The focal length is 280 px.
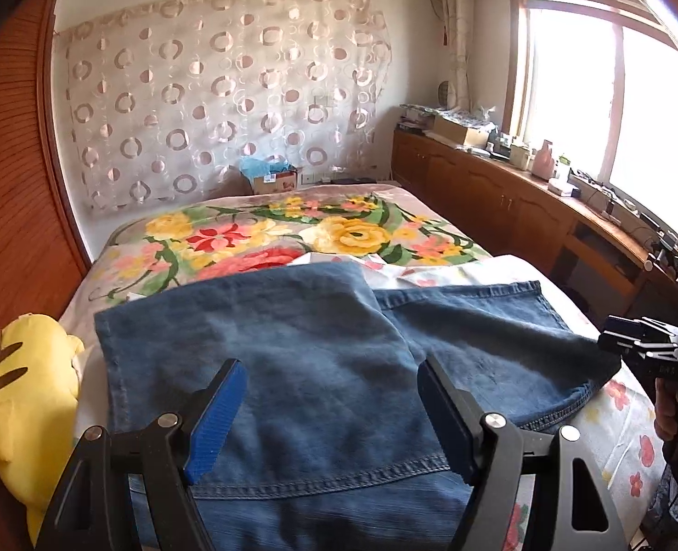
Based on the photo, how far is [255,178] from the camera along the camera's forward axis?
1.587m

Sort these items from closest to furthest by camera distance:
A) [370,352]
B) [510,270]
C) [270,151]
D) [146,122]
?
[370,352] < [510,270] < [146,122] < [270,151]

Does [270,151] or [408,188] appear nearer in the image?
[270,151]

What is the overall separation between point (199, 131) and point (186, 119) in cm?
11.8

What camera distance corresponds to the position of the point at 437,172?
168.5 centimetres

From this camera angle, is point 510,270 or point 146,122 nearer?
point 510,270

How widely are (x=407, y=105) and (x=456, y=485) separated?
7.197 ft

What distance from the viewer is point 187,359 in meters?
0.200

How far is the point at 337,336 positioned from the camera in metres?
0.230

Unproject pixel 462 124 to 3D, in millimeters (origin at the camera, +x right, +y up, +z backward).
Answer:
(758, 937, -1451)

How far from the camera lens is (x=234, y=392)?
96 mm

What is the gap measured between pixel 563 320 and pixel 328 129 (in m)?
1.829

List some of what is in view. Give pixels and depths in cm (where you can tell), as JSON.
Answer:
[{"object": "flowered blanket", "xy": [291, 232], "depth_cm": 99.5}, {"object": "yellow plush toy", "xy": [20, 389]}, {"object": "wooden cabinet", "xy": [522, 205], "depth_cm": 116.8}, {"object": "wooden slatted doors", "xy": [12, 191]}, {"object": "cardboard box", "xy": [274, 180], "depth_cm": 161.6}]

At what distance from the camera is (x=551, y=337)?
24.1cm

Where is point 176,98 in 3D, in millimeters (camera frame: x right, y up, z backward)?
(-943, 1074, -1243)

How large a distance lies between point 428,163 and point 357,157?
1.677ft

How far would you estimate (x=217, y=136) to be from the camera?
1.504m

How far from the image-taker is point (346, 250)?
92.2 centimetres
